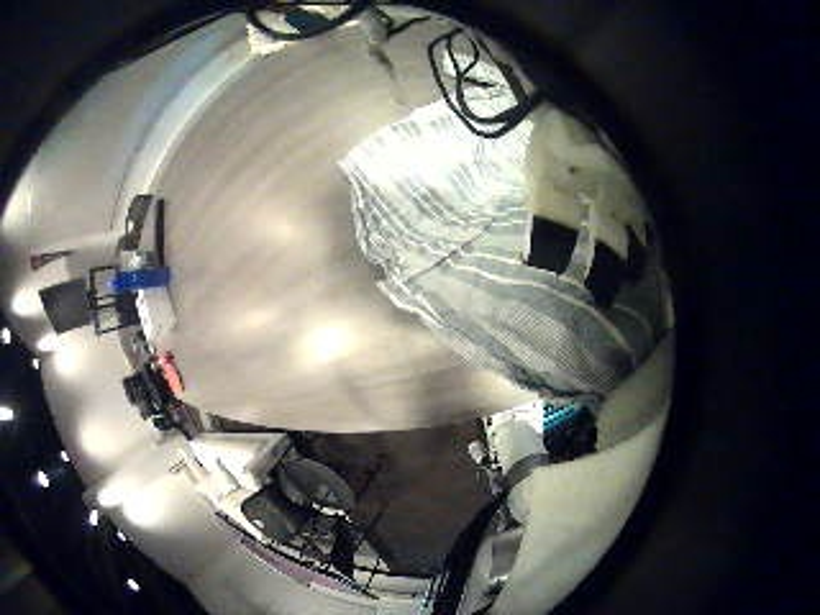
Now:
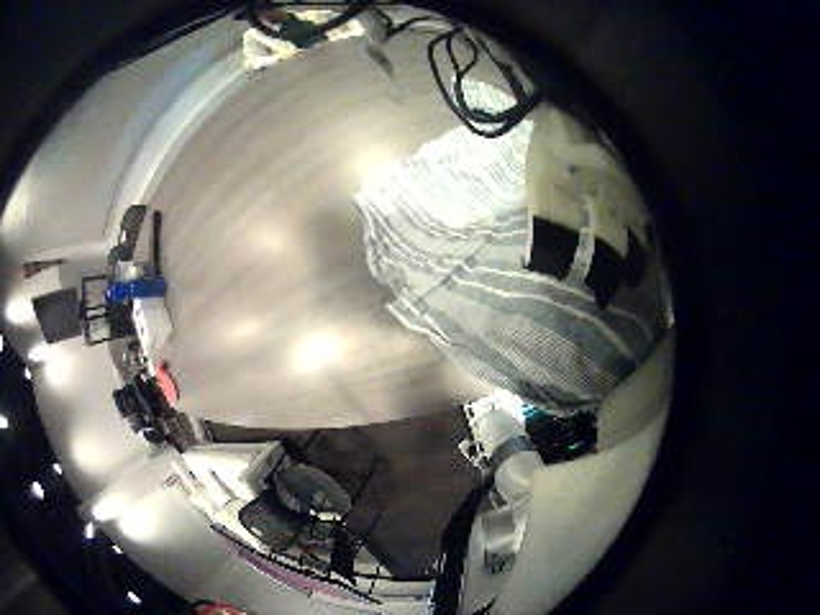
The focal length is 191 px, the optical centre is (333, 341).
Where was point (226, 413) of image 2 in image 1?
[230, 409]
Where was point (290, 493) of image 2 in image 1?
[294, 486]
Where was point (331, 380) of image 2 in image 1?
[338, 379]
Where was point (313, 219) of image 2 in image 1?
[321, 202]
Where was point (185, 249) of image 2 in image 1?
[188, 238]
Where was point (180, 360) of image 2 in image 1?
[183, 351]
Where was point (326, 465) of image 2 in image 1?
[331, 460]
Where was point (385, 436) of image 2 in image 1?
[392, 436]
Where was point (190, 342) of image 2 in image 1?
[193, 333]
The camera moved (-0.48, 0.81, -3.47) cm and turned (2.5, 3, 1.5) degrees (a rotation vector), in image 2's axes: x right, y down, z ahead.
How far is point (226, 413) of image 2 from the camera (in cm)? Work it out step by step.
Match in image 1: (230, 409)
Lens distortion: too large to triangulate
Depth: about 57.1 cm
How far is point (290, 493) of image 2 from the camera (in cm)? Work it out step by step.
Match in image 1: (294, 486)
Lens distortion: too large to triangulate
Depth: about 113.3 cm
